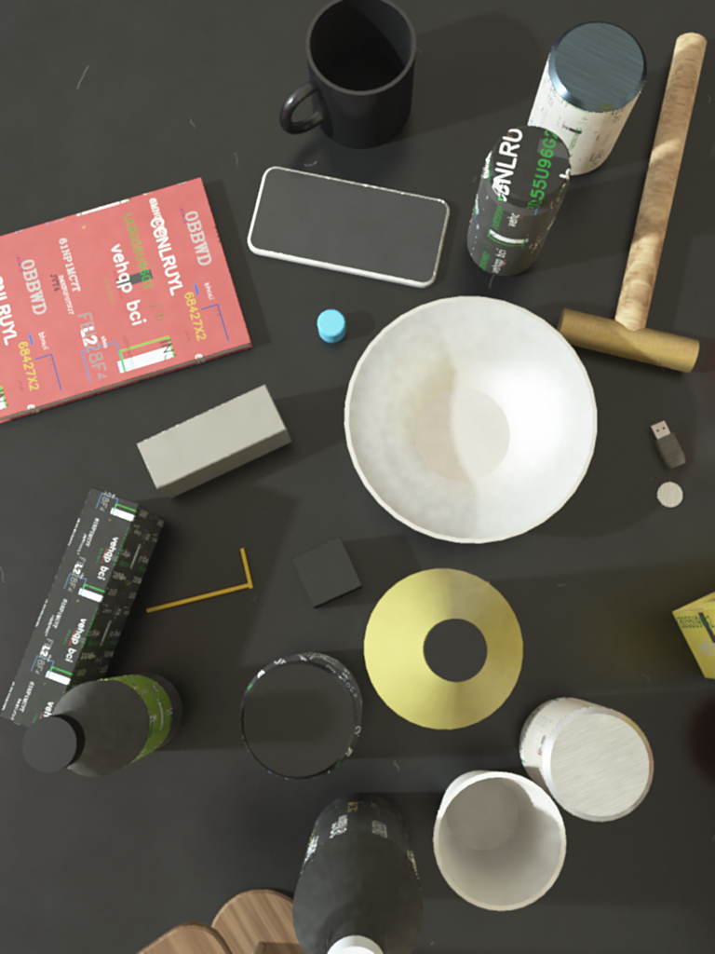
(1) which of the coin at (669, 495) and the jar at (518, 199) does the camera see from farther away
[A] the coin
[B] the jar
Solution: A
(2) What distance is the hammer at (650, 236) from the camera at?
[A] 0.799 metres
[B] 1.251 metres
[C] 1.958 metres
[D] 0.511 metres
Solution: A
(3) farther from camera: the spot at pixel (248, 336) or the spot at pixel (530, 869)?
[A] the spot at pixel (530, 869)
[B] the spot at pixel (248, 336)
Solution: B
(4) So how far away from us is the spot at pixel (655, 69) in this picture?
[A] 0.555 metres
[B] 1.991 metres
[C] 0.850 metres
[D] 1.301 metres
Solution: C
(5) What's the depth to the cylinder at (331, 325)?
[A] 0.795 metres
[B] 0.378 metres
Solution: A
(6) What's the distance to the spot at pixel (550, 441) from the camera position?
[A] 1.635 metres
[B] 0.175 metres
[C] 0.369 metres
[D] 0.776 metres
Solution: D
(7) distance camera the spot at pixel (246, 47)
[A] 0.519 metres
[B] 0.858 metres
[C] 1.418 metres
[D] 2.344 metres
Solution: B
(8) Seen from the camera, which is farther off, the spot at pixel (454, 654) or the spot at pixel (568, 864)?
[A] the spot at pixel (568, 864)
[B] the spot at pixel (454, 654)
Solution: A
